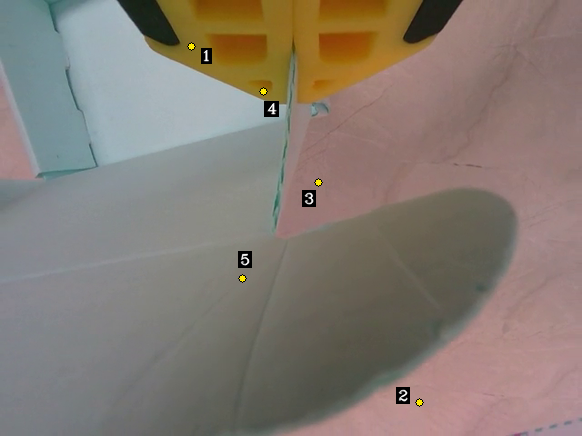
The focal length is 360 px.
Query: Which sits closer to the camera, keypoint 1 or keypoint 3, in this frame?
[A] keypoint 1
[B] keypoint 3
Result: A
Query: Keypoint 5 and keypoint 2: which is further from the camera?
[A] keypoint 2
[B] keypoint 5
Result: A
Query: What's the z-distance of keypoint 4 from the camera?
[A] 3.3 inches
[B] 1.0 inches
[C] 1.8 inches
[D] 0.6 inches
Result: A
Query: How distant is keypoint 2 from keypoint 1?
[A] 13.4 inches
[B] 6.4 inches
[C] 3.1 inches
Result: A
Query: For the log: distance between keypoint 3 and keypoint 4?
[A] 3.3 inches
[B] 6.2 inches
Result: B
